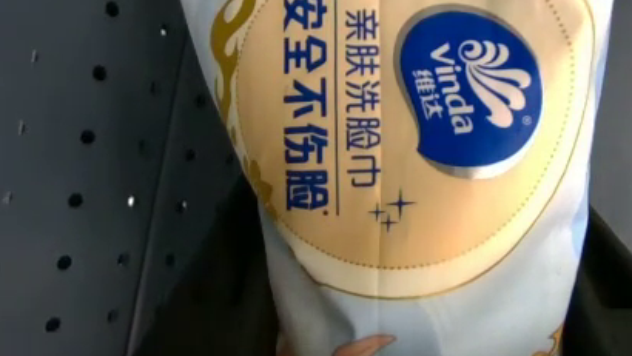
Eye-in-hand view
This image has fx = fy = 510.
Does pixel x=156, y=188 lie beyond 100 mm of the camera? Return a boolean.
true
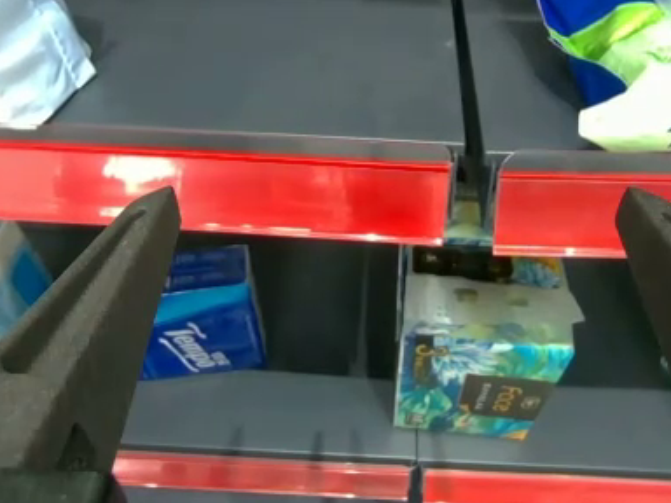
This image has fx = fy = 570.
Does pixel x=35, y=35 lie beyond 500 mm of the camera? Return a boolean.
false
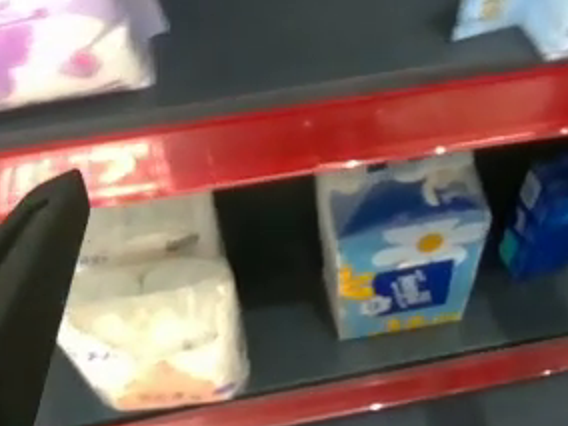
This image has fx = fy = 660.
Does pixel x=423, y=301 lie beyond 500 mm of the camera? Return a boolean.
true
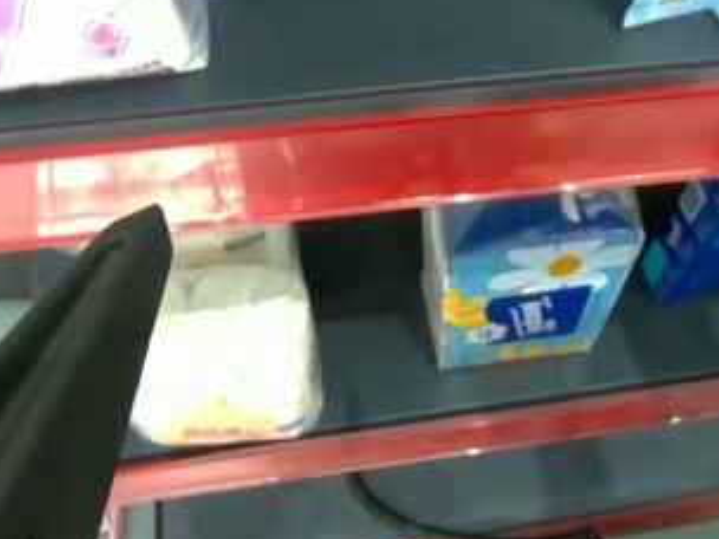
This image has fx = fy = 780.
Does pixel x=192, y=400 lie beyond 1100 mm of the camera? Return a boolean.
false
